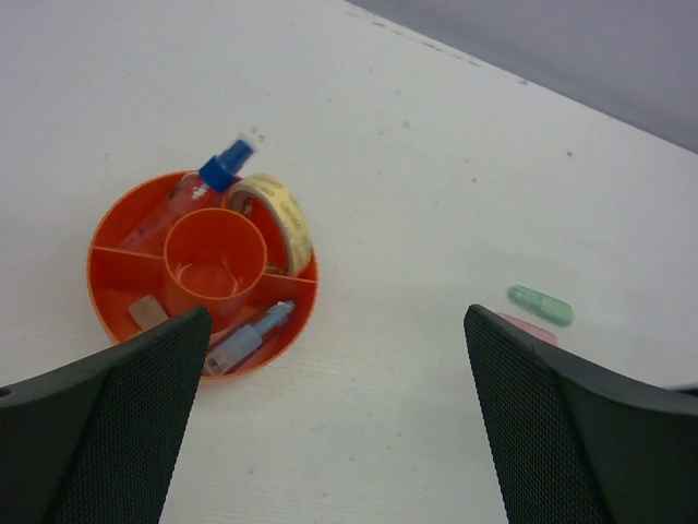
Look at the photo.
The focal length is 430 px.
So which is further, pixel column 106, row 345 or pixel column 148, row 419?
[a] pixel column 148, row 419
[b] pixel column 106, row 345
[b]
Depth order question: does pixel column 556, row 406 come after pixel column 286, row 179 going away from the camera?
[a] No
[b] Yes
[a]
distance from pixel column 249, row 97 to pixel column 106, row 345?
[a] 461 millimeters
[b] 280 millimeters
[b]
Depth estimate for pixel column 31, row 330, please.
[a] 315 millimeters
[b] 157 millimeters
[a]
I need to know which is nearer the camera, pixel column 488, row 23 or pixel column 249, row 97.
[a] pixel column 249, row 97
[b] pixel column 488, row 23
[a]
